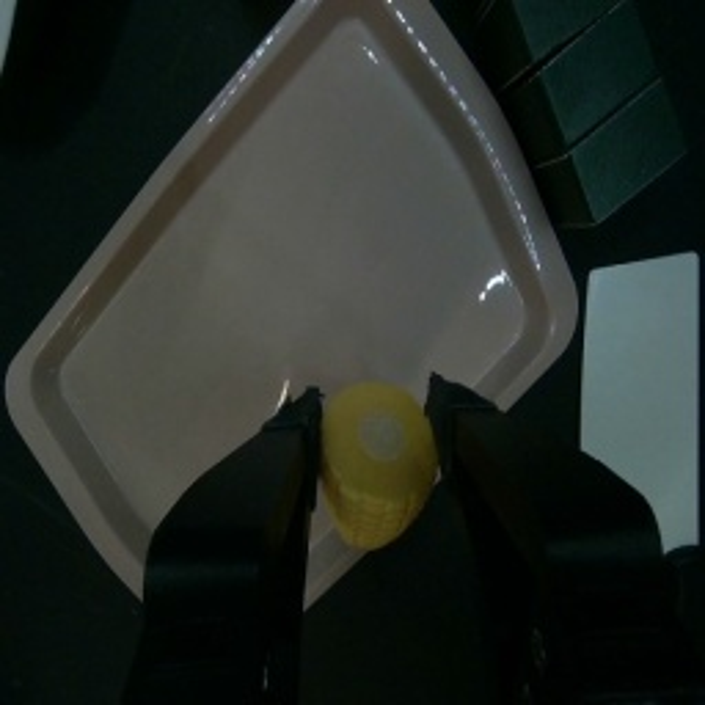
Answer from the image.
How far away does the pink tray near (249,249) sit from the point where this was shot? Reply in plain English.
It's about 18.0 centimeters away.
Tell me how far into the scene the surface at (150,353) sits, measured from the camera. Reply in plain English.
Looks like 18.7 centimeters.
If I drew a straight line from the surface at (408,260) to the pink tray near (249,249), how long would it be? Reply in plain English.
Straight line: 6.6 centimeters.
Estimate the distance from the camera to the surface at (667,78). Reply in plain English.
The surface at (667,78) sits about 17.0 centimeters away.
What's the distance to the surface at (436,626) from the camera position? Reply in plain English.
The depth is 20.9 centimeters.
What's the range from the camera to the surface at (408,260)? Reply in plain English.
Maybe 18.0 centimeters.
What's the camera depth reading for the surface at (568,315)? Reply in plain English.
Somewhere near 17.5 centimeters.
